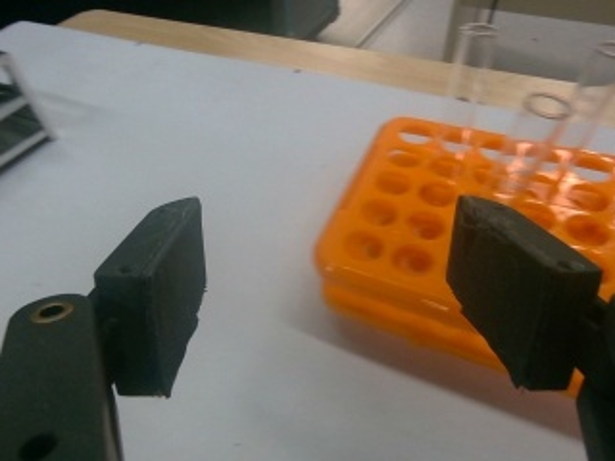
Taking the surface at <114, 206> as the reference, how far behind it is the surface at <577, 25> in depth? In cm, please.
164.6 cm.

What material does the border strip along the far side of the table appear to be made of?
The border strip appears to be made of wood.

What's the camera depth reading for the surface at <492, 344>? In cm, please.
8.6 cm.

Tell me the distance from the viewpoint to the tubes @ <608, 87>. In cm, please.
16.4 cm.

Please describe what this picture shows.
The picture shows two dark gripper fingers above a white tabletop, with an orange rack holding several clear test tubes on the right and part of a metallic-looking object at the left edge.

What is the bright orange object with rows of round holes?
A test tube rack

